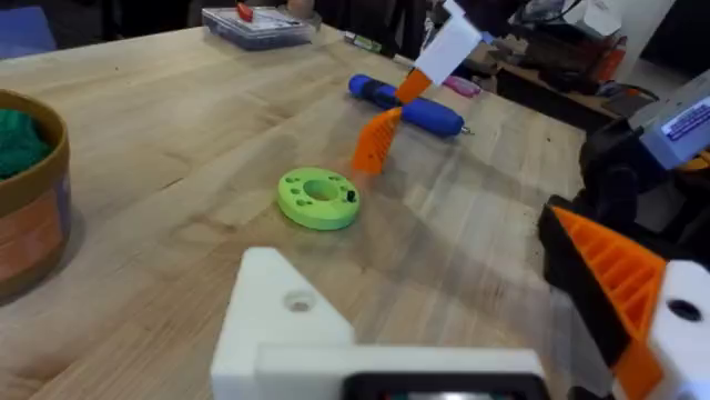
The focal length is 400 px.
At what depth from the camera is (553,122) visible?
2.888ft

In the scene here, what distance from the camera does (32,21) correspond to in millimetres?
1267

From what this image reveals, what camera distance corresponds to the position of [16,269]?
257mm

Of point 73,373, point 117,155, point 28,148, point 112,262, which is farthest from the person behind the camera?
point 117,155

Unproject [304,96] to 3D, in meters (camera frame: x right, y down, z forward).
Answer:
(-0.076, -0.174, 0.652)

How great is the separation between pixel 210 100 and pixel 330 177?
230 mm

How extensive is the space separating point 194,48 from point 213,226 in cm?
44.5

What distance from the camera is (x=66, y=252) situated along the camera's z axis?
31.1 centimetres

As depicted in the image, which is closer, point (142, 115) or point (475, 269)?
point (475, 269)

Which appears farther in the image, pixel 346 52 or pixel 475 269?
pixel 346 52

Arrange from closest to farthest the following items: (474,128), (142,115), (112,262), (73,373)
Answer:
1. (73,373)
2. (112,262)
3. (142,115)
4. (474,128)

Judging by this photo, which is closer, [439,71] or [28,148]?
[28,148]

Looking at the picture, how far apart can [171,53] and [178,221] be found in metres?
0.399

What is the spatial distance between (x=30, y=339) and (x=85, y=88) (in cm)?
35.9

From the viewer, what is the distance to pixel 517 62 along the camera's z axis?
1.719 meters

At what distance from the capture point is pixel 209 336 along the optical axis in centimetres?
28.8

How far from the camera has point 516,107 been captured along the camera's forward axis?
897 millimetres

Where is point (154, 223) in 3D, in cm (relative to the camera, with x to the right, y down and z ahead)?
(-17.4, 1.7, 35.6)

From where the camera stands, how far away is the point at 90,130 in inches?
17.20

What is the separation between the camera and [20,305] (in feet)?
0.886

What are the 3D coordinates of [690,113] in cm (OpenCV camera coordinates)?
(30.4, -8.1, 36.2)

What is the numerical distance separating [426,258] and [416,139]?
0.270 metres

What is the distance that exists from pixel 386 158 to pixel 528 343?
11.64 inches
